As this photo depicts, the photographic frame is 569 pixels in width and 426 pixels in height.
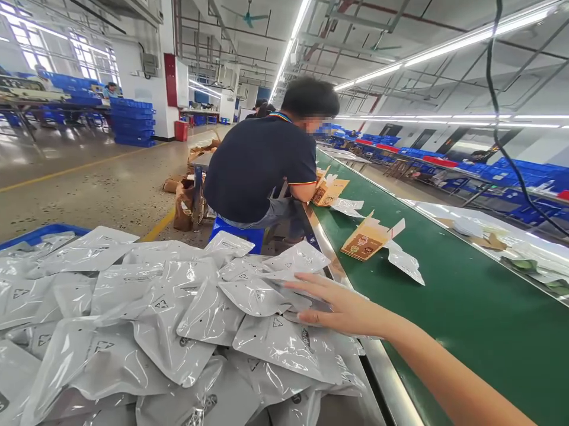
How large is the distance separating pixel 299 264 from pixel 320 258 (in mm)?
53

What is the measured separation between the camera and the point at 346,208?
0.846 m

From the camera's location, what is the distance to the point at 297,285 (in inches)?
11.35

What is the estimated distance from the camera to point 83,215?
4.579 ft

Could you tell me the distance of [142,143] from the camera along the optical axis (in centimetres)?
359.1

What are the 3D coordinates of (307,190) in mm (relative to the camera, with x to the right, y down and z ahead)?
(91, -127, 820)

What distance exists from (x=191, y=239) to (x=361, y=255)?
129.1 cm

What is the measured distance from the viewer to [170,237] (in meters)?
1.392

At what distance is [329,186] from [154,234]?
141.4 centimetres

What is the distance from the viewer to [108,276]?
25.1 cm

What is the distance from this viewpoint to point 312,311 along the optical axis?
0.251m

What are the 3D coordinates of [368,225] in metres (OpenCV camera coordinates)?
(0.223, 0.045, 0.544)

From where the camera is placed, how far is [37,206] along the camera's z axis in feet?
4.483

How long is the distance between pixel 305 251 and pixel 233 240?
18.7 cm

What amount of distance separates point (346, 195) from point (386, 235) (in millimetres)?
716

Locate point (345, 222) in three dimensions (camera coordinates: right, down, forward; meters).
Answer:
(0.245, 0.054, 0.813)

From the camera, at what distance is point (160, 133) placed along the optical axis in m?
4.042
